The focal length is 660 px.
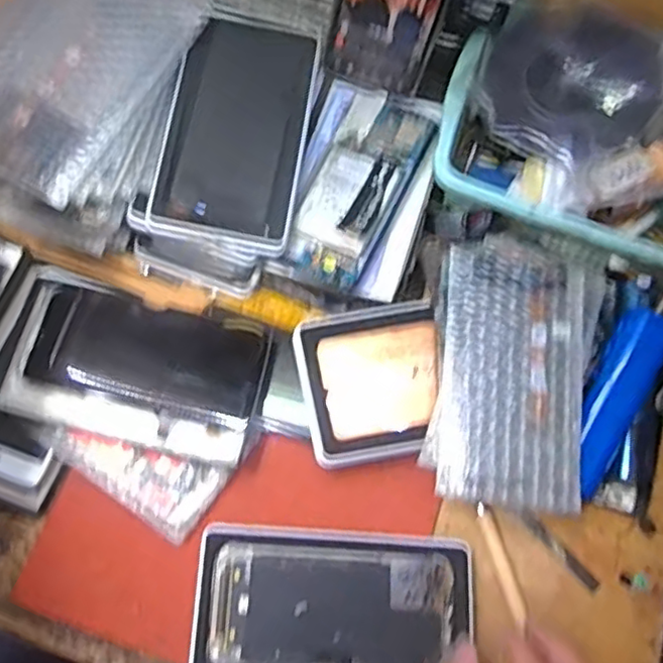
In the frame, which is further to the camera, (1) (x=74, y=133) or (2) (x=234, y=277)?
(2) (x=234, y=277)

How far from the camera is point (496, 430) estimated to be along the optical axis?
0.435m

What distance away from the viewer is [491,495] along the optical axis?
419 millimetres

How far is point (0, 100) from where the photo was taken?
0.450 m

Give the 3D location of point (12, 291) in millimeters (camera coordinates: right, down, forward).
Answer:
(-246, -31, 500)

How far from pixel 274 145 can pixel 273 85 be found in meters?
0.049

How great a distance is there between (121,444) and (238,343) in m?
0.108

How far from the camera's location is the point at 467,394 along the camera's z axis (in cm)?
44.1

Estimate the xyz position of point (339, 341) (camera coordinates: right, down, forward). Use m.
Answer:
(0.005, 0.007, 0.472)

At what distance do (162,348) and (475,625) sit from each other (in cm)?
28.6

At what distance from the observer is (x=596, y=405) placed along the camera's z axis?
0.462m

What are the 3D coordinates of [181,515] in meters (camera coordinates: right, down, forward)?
(-0.103, 0.125, 0.441)

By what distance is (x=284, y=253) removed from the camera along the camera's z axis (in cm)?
49.0

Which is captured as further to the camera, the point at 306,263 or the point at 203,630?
the point at 306,263

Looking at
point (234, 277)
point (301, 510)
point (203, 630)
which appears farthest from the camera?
point (234, 277)

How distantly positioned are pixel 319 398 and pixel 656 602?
0.271m

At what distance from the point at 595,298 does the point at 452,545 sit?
199 millimetres

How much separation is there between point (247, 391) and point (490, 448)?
0.549 ft

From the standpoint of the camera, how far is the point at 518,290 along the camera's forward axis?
1.534 ft

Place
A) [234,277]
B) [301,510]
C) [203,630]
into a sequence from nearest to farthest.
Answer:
[203,630]
[301,510]
[234,277]

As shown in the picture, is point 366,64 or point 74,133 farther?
point 366,64

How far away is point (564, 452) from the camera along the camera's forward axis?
0.436m

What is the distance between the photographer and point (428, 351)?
0.474 metres
